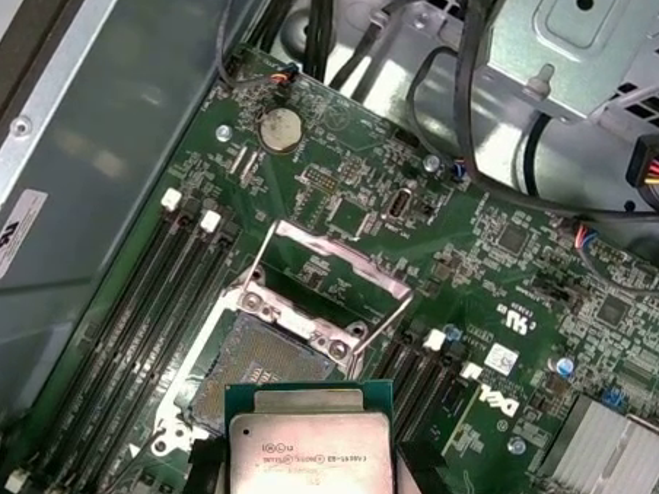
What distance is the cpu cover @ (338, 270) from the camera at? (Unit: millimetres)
around 278 mm
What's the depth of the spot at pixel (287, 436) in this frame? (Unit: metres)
around 0.146 m
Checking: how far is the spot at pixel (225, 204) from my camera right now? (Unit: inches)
around 10.8 in
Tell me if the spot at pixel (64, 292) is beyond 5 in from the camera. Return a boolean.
true
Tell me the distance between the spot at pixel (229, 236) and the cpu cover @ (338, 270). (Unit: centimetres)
around 5.5 cm
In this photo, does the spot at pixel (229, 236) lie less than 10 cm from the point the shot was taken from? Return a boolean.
false
